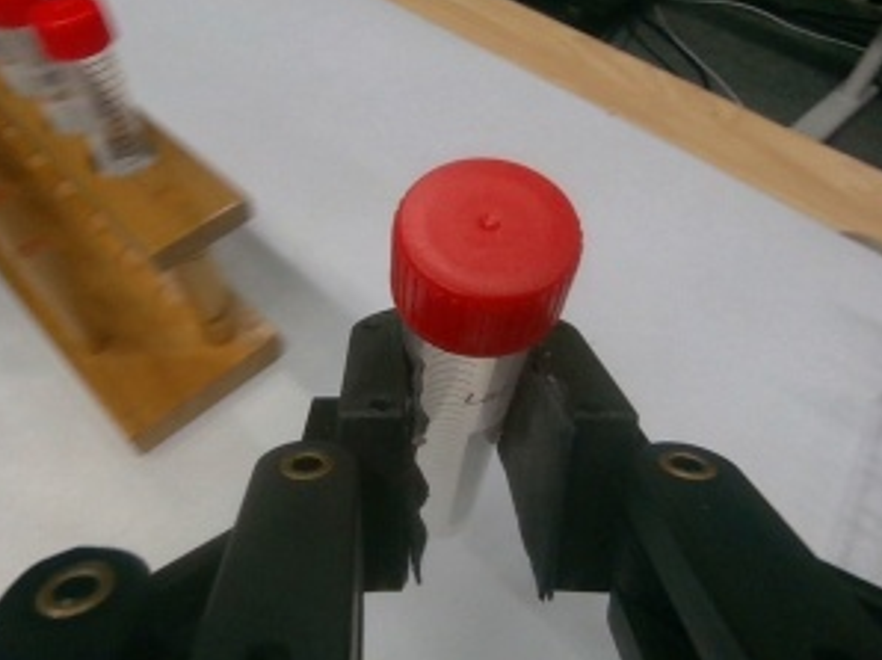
(1) Suppose the glossy red cap seen at (486,226) is dragged straight away from the red-capped test tube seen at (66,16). Which way does it move in the camera's view, left or right?
Solution: Right.
(2) Suppose the glossy red cap seen at (486,226) and the red-capped test tube traded spots. Would the glossy red cap seen at (486,226) then be farther from the camera than the red-capped test tube?
Solution: Yes.
(3) If a push sent the red-capped test tube sliding away from the glossy red cap seen at (486,226), which direction would it head from the camera's viewpoint, right or left?
Solution: Left.
(4) If the camera's view of one object were obstructed by the other after lining them up, which would be getting obstructed, the red-capped test tube or the glossy red cap seen at (486,226)?
Solution: The red-capped test tube.
(5) If the photo were rotated 90 degrees clockwise, which would be further left: the red-capped test tube or the glossy red cap seen at (486,226)?
Solution: The glossy red cap.
